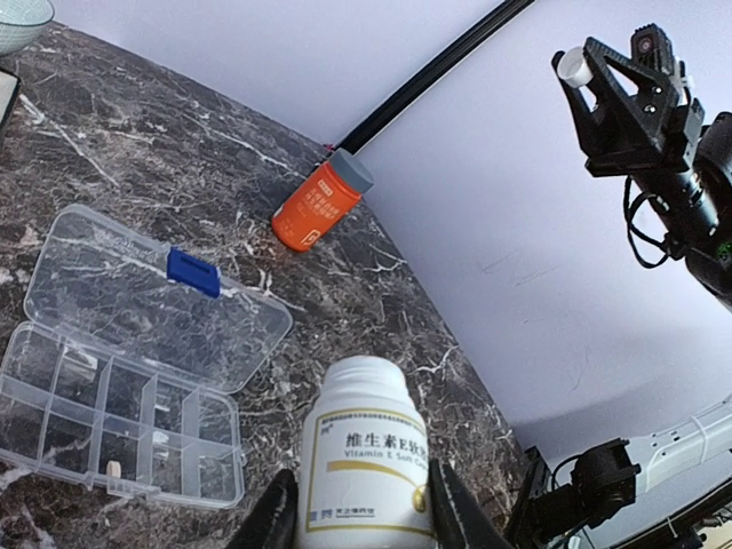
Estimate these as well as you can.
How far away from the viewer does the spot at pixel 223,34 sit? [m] Maybe 0.482 m.
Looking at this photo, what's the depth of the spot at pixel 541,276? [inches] 25.3 in from the camera.
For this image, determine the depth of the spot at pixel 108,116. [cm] About 29.4 cm.
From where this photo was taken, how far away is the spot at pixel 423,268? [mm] The spot at pixel 423,268 sits about 762 mm away.
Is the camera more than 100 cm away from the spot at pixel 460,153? Nope
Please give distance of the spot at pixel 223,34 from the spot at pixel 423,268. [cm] About 54.9 cm.
